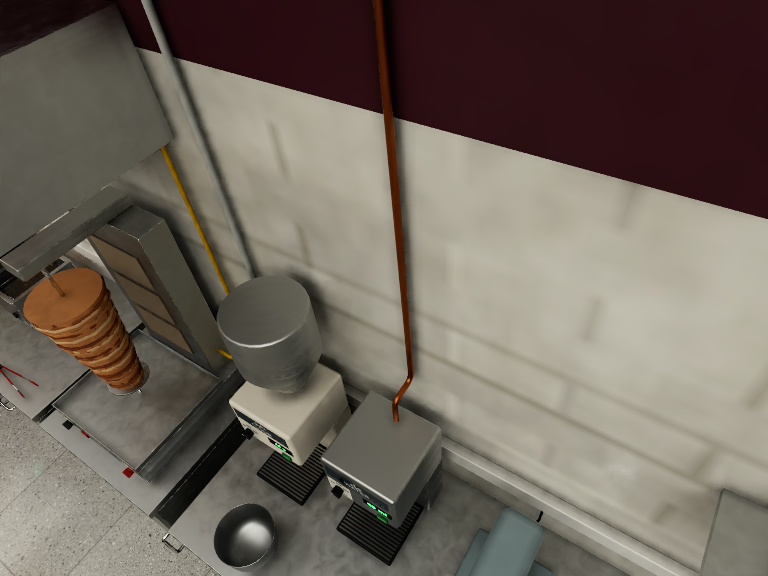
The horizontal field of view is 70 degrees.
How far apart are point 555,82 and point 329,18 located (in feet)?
1.307

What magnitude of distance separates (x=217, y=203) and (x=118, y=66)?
43.9 cm

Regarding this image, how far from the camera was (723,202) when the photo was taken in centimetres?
74.8

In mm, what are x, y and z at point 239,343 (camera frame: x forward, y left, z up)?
(1416, 376, -144)

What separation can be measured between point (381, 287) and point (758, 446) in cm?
85.4

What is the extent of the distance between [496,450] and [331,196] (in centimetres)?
92.4

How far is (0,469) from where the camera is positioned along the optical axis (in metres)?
3.126

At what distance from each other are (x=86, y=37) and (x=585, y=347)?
1.250 m

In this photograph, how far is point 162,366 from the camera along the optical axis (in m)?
2.272

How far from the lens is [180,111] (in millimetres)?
1369

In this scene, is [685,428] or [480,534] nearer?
[685,428]

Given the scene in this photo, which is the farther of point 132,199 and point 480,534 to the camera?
point 132,199

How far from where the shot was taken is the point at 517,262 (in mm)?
1056

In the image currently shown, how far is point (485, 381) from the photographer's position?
141.4 centimetres

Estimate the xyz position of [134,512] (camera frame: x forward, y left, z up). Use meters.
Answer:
(2.891, 1.324, -1.191)

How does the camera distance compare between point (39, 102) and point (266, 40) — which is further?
point (39, 102)

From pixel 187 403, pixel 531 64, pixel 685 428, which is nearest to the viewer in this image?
pixel 531 64

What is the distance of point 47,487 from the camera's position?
119.21 inches

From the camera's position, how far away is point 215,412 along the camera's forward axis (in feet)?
7.279

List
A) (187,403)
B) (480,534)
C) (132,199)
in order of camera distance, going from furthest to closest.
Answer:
(187,403), (132,199), (480,534)

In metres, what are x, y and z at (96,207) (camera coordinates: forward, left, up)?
(1.712, 0.903, 0.253)

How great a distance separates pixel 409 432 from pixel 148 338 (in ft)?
4.486

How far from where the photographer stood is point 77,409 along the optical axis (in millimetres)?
2166
